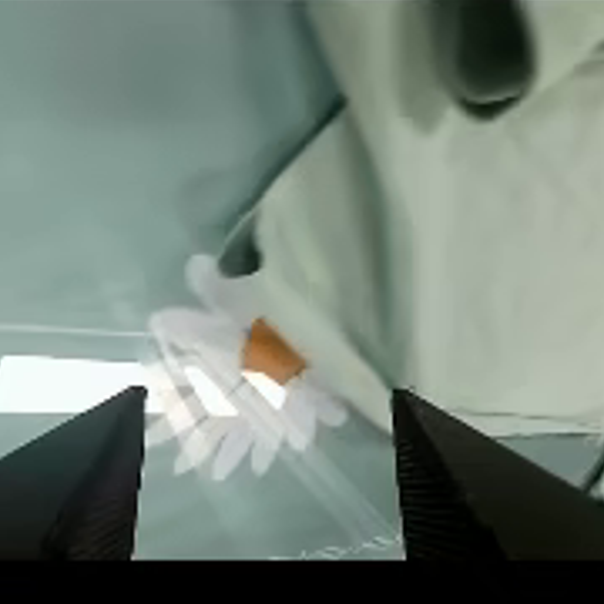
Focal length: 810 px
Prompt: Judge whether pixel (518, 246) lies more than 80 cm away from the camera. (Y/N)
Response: N

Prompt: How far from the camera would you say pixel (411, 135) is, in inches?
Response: 11.0 in

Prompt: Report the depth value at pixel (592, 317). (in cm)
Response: 42.3 cm

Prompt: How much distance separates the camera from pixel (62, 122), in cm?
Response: 20.0 cm

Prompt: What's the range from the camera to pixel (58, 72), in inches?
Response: 7.7 in

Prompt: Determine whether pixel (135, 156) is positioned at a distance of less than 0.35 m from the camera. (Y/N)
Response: Y

